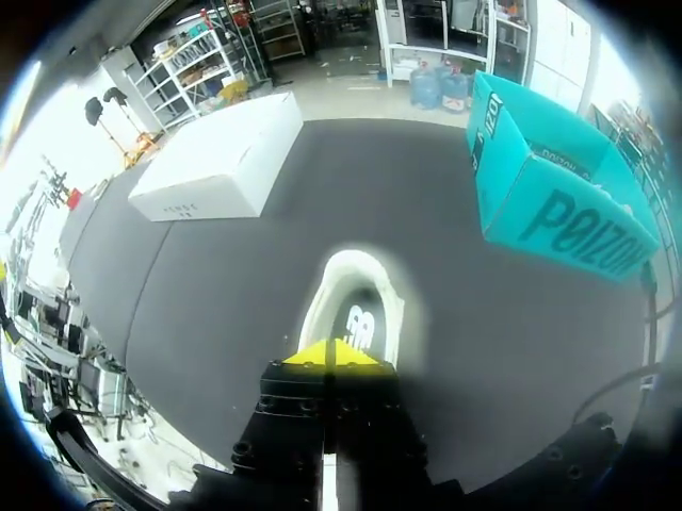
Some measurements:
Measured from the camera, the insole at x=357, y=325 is 0.211 meters away.
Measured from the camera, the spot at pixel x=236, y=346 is 0.268 meters away.
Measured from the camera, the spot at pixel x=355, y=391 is 0.071 meters away.
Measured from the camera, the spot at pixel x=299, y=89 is 2.435 meters away.
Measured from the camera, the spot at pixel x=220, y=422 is 0.221 meters away.
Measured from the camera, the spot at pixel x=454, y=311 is 0.237 meters away.
